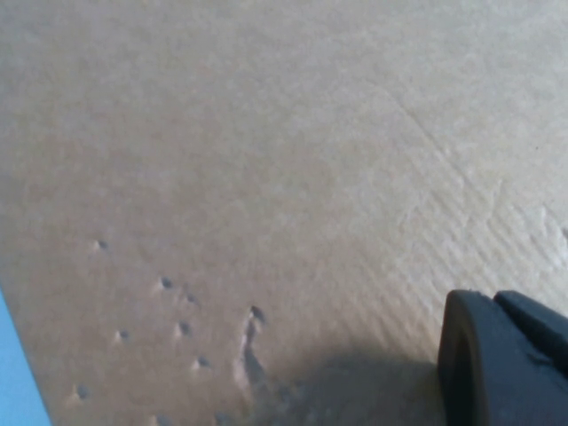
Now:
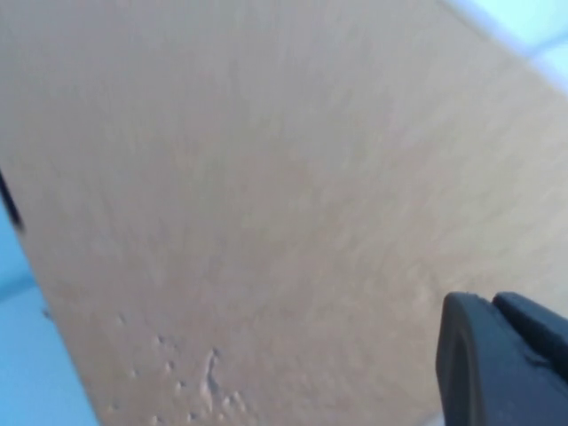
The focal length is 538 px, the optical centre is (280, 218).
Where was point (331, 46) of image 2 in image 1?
out of view
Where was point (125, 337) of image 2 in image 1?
[106, 275]
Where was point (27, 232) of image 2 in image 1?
out of view
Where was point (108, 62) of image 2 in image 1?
out of view
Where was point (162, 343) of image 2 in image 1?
[169, 289]
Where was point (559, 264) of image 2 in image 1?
out of view
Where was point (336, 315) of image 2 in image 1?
[441, 271]
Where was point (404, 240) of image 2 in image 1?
[528, 170]
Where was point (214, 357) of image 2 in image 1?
[254, 321]
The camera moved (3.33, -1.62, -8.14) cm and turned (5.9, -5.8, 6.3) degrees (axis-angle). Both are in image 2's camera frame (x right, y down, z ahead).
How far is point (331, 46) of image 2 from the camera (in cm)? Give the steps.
Match in image 1: out of view, so can't triangulate
Estimated depth ≈ 30.9 cm
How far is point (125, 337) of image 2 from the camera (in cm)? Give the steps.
Match in image 1: (106, 275)
Lens distortion: small
Without the rotation = (106, 275) rotated by (-5.9, 5.8, -6.3) degrees = (172, 345)
Disparity in x = 172 - 125 = 47 px
Pixels from centre = 172 - 280 = -108 px
Depth = (focal length · move right - pixels from centre · move ahead) / disparity = (538 · 3.33 - (-108) · (-8.14)) / 47 = (1791.54 - 879.12) / 47 = 912.42 / 47 = 19.4 cm
